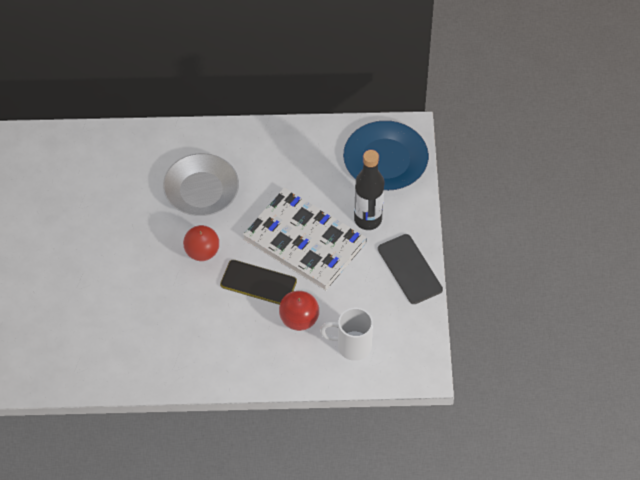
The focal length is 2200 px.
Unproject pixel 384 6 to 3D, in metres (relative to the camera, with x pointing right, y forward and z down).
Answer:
(0.142, 4.829, -0.513)

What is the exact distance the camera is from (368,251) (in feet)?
15.088

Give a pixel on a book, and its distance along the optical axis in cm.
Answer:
(305,239), 458.8 cm

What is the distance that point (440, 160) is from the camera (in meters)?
5.725

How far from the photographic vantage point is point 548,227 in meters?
5.615

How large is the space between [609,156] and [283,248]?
1.448m

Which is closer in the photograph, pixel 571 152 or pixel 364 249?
pixel 364 249

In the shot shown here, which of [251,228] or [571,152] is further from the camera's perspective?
[571,152]

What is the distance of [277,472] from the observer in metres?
5.233

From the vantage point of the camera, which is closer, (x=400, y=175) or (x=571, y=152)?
(x=400, y=175)

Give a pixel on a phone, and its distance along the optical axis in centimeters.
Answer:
(410,269), 456.6 centimeters

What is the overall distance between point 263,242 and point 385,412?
2.925 ft

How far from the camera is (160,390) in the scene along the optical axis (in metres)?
4.417

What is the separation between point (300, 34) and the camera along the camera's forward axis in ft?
16.086

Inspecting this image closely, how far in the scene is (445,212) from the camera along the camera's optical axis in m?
5.637

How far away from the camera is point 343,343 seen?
4418 millimetres

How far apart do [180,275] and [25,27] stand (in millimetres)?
712

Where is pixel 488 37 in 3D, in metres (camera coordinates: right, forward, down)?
(0.456, 5.945, -0.548)

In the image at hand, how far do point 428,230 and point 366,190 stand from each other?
0.198 meters
